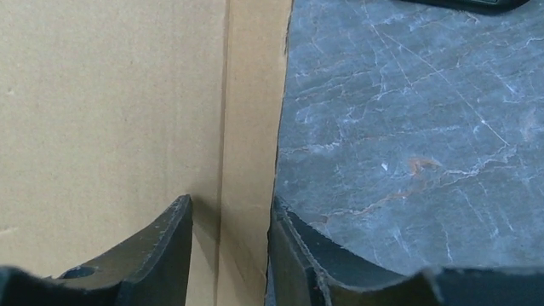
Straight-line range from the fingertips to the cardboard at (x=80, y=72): 3.0 in.
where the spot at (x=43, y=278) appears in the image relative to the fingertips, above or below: Below.
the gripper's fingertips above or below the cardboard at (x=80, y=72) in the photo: Below.
